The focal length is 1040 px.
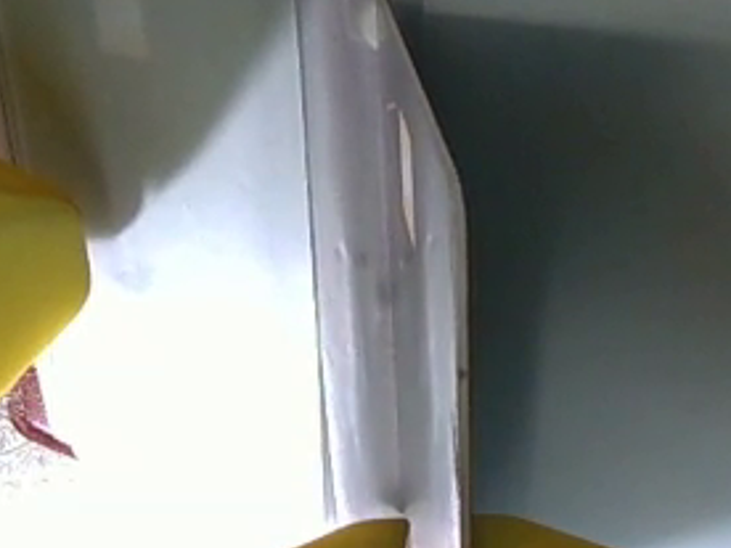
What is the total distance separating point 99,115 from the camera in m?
0.145

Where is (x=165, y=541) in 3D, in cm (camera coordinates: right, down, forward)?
(-3.6, 4.9, 19.7)

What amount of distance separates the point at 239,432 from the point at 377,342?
0.126ft

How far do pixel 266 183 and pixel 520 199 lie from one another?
0.036 meters

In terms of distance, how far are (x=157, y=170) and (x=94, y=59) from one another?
1.7 cm

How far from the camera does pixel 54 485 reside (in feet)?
0.697

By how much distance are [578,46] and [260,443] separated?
3.46 inches

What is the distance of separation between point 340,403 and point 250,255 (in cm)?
2.5

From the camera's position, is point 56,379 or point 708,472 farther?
point 56,379

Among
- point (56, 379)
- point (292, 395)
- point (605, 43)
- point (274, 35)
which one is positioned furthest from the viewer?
point (56, 379)

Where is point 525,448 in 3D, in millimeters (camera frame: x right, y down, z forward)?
(21, 22, 134)

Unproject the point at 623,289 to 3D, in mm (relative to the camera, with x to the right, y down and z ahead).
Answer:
(29, 2, 115)

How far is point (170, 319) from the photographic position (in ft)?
0.531

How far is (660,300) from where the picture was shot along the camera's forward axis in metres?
0.113

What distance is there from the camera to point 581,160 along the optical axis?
0.111 m

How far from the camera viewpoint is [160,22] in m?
0.132

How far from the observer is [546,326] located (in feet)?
0.405

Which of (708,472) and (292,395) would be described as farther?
(292,395)

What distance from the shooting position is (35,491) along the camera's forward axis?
218 mm

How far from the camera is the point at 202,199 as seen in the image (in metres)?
0.143

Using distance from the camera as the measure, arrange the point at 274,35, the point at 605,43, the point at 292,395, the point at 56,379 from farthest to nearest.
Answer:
the point at 56,379
the point at 292,395
the point at 274,35
the point at 605,43

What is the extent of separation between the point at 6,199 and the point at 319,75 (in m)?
0.045

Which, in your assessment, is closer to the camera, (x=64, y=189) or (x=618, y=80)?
(x=618, y=80)
